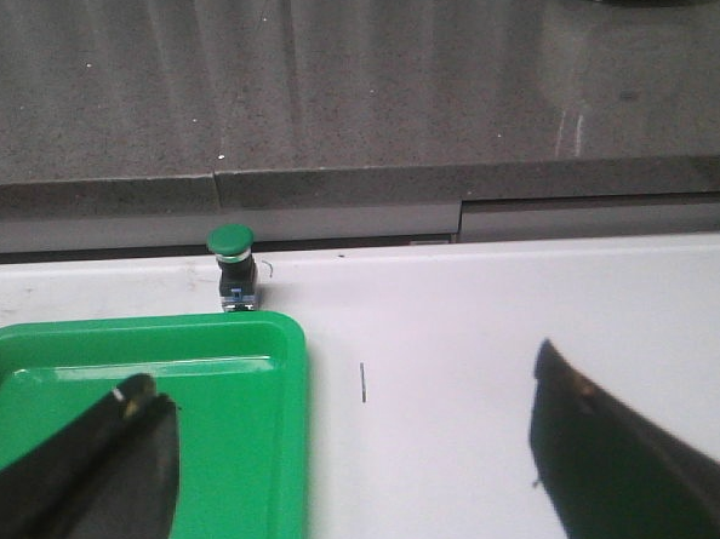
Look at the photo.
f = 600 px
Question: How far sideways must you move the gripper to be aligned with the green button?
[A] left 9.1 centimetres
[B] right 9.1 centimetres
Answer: A

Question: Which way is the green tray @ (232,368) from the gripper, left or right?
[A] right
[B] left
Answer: B

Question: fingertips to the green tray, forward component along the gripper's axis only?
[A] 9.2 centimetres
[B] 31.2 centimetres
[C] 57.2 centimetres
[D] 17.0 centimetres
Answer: B

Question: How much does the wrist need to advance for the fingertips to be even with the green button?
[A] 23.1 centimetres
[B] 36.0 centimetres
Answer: B

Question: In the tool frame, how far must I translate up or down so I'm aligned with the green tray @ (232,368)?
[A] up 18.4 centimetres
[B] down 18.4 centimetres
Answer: B

